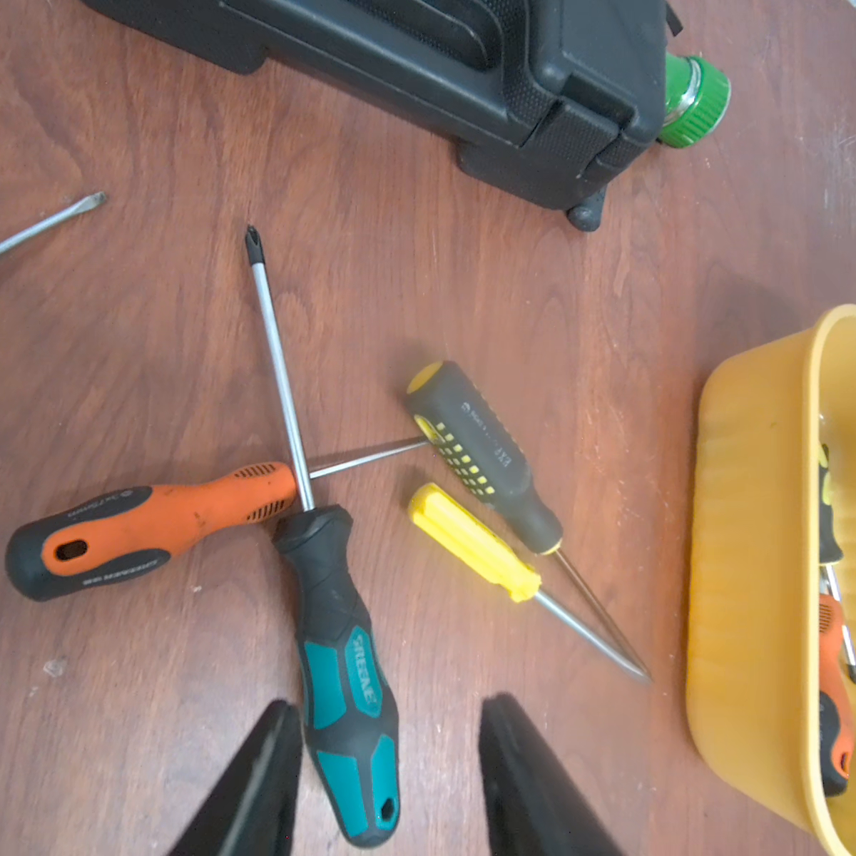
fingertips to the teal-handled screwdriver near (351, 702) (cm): 7.0
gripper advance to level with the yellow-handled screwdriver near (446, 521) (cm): 9.7
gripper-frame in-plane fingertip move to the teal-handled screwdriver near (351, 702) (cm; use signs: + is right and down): -1.4, 5.4
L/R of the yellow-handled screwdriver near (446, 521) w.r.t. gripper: right
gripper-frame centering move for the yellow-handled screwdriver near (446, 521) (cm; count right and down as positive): 2.1, 2.6
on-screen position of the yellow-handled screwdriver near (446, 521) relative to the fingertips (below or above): above
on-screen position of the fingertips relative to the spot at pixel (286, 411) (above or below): below
